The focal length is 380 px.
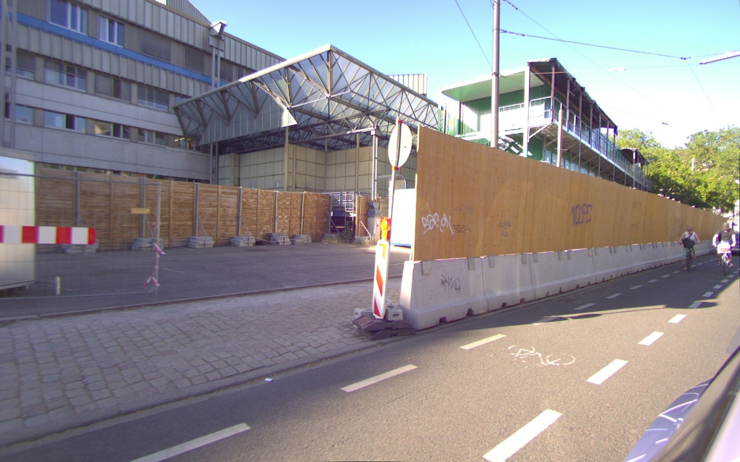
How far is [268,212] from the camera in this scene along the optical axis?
18.3m

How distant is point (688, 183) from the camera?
41.9 m

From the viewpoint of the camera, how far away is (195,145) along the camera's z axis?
1171 inches

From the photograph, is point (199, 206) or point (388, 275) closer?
point (388, 275)

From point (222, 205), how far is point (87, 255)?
591 centimetres

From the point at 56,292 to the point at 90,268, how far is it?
281cm

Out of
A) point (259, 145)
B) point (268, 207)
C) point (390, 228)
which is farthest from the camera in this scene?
point (259, 145)

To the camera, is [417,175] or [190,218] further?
[190,218]

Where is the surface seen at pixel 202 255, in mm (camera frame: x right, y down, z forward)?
(-5227, 897, 12347)

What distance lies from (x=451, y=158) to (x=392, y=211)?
1.72 metres

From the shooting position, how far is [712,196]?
147 ft

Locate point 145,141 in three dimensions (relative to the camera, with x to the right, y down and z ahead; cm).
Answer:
(-1536, -572, 2681)

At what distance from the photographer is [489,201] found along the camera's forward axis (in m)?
7.27

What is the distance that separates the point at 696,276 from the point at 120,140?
102 ft

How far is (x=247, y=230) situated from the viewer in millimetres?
17070

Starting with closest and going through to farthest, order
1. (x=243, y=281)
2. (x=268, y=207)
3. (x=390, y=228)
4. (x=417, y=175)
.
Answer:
(x=390, y=228), (x=417, y=175), (x=243, y=281), (x=268, y=207)

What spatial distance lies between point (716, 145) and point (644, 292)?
294 ft

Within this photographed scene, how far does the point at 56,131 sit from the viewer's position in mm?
22670

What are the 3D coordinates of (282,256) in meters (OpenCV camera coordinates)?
(-2.80, 0.98, 12.94)

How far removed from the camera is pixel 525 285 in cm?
816

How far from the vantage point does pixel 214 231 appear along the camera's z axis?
16.2 metres

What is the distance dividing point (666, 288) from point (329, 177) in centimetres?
2063

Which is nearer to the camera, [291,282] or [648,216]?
[291,282]
